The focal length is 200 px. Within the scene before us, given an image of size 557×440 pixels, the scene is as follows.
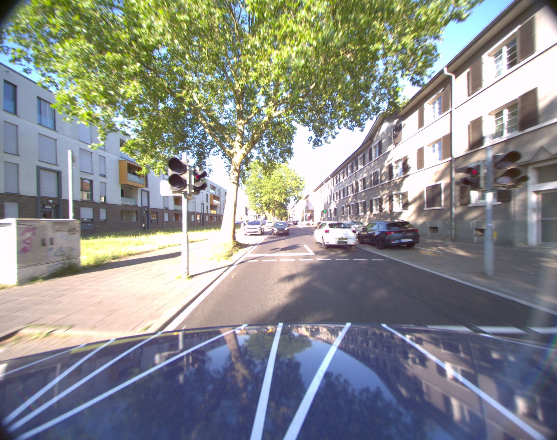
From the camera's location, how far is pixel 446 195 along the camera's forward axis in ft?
38.7

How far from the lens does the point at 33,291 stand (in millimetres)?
4501

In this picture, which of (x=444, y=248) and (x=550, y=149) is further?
(x=444, y=248)

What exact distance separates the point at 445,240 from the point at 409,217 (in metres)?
3.66

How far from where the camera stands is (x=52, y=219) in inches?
695

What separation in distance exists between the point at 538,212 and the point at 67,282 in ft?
52.8

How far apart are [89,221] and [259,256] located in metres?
22.2

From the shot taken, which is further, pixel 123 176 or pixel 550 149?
pixel 123 176

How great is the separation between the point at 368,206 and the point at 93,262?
22.9m

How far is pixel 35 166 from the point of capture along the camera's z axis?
16503 mm

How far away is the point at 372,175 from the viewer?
21460mm

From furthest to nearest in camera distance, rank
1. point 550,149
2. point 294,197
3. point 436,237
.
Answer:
point 294,197 > point 436,237 > point 550,149

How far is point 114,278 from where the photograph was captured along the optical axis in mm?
5571

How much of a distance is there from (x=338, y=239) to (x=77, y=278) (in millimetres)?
9220

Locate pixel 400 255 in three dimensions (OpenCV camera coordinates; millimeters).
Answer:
(5564, 1618, 8951)

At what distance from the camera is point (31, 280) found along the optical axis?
4708 millimetres

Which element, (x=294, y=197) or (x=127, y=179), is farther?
(x=294, y=197)

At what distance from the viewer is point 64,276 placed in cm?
536

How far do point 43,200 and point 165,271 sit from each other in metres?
19.4

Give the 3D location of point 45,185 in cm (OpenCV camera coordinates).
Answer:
(-1958, -286, 1727)

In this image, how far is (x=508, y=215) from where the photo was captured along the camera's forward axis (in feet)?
27.9

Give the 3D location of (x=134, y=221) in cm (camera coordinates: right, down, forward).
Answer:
(-1987, 21, 2804)

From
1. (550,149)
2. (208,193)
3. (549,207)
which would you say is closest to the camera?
(550,149)
